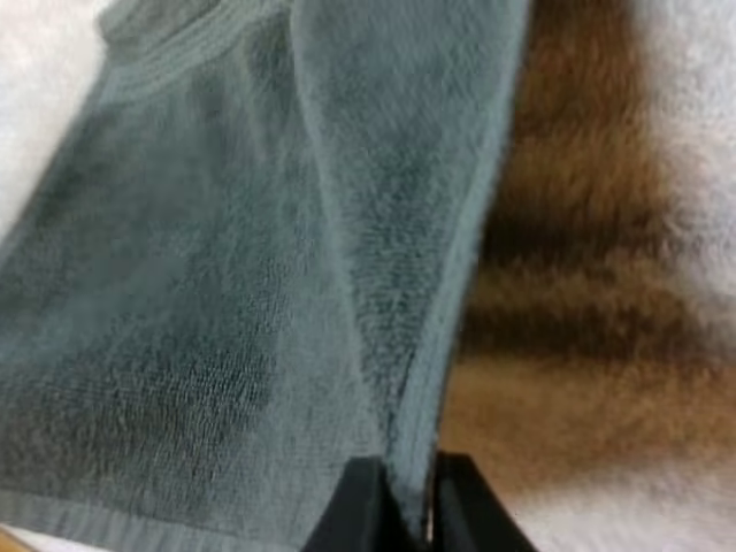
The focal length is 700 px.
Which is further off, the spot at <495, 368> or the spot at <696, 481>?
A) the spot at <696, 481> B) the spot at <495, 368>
B) the spot at <495, 368>
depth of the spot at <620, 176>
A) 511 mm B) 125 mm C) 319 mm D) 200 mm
D) 200 mm
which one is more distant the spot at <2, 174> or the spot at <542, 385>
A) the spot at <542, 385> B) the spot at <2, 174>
B) the spot at <2, 174>
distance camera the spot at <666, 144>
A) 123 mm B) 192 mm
B) 192 mm
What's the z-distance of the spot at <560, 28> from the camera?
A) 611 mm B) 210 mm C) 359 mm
B) 210 mm
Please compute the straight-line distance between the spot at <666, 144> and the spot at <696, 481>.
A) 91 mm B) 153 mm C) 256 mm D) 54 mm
A) 91 mm
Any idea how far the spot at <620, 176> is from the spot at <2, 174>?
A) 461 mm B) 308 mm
A) 461 mm
